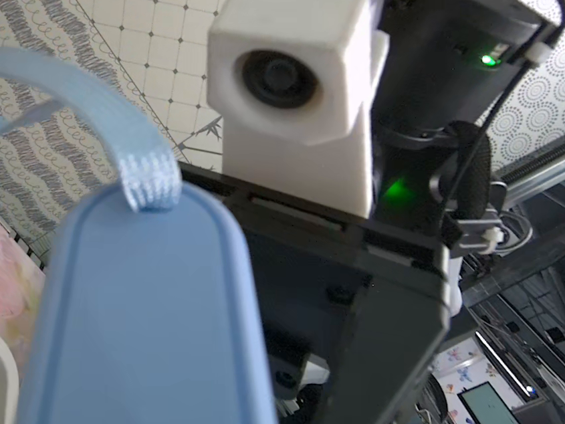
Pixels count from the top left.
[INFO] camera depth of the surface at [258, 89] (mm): 122
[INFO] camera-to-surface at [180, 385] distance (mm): 66
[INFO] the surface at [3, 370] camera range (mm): 292
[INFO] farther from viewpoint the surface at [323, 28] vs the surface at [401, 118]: surface at [401, 118]
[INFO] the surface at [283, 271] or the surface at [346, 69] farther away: surface at [283, 271]
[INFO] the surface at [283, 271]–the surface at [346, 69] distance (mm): 70
